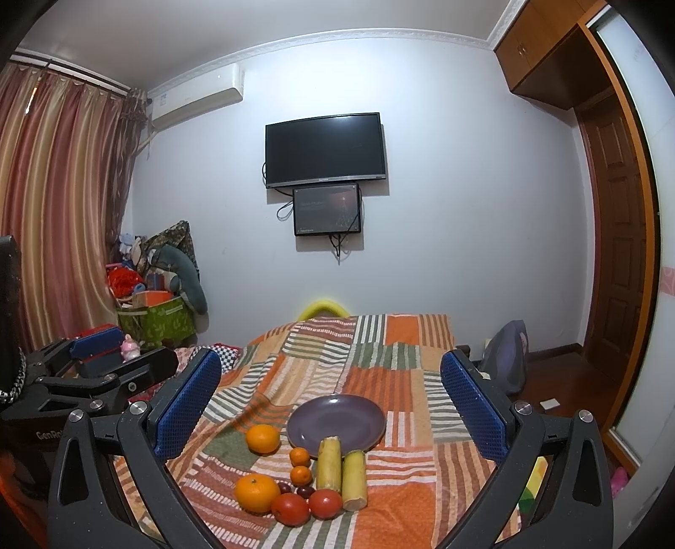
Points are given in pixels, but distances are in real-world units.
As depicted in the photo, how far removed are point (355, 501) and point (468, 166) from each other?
1.718 metres

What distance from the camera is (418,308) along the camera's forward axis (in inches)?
61.16

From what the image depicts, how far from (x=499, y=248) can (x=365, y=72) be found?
1.485 meters

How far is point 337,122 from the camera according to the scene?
53.97 inches

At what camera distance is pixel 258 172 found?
5.100 feet

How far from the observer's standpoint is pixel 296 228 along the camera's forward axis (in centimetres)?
150.0

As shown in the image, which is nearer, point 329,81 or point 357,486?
point 357,486

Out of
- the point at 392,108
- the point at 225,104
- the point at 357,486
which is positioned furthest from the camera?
the point at 225,104

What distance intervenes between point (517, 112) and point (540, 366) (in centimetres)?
188.2

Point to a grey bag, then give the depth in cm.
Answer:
(508, 355), 122.5 cm

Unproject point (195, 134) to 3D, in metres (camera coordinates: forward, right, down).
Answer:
(1.572, -1.037, -1.113)

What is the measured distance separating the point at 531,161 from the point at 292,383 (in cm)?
196.2

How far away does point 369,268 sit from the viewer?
61.30 inches

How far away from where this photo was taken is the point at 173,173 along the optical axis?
1.639 meters

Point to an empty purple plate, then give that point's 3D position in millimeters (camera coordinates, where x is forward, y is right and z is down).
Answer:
[336,421], at (474, 12, 286)

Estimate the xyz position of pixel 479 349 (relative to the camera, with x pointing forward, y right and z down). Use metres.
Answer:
(1.537, 1.020, 0.474)

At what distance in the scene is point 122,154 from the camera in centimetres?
142.9

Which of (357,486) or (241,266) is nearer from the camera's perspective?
(357,486)

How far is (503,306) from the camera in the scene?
4.819 feet
